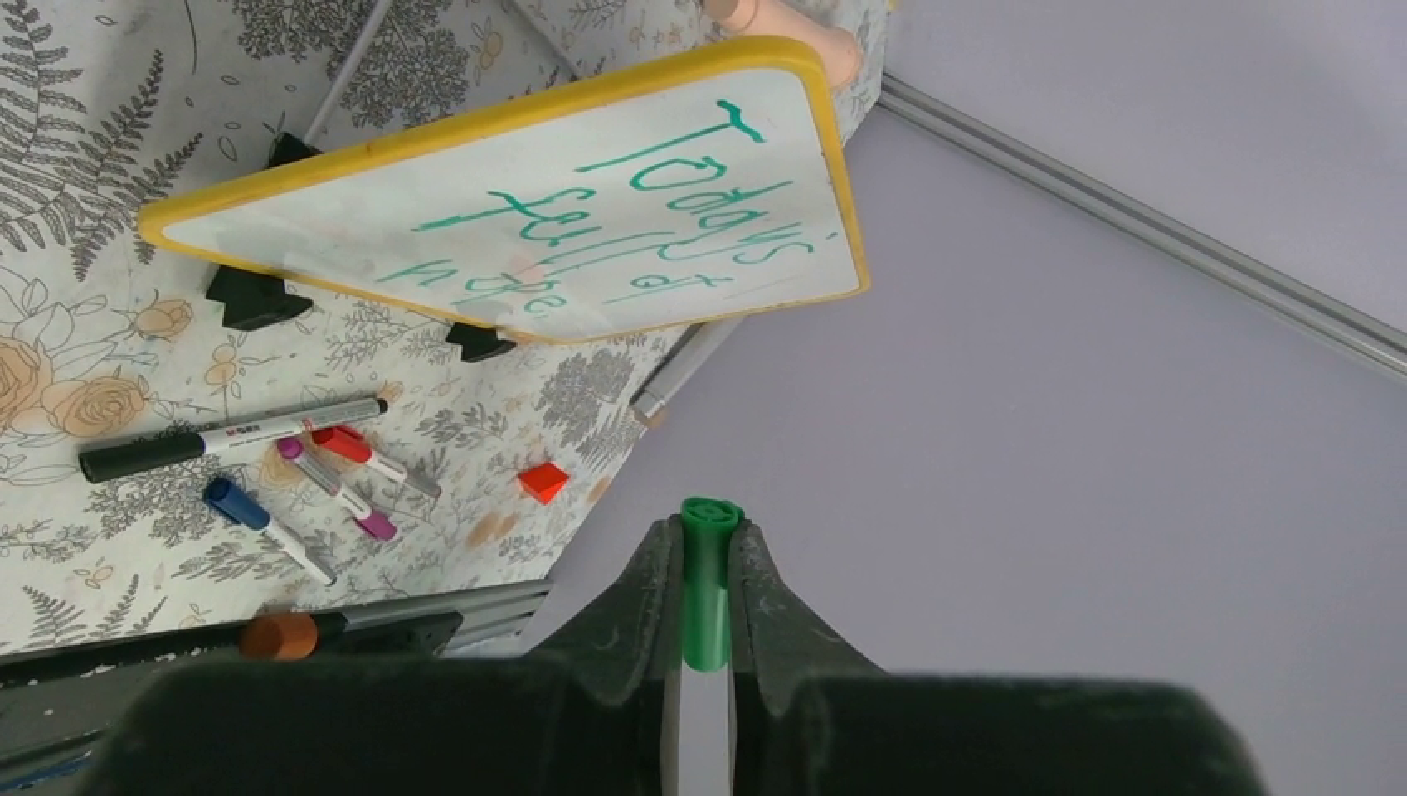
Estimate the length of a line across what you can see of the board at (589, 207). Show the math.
Physical size: about 21.0 cm
Opposite edges: (263, 273), (841, 157)
Apparent size = sqrt((841 - 263)^2 + (273 - 157)^2) = 590 px
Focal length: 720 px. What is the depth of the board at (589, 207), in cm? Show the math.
Depth = focal length * physical size / apparent size = 720 * 21.0 / 590 = 25.6 cm
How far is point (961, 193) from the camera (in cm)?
85.6
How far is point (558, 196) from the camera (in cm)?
22.8
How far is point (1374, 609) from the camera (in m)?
0.716
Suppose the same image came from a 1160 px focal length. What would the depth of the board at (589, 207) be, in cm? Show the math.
Depth = focal length * physical size / apparent size = 1160 * 21.0 / 590 = 41.3 cm
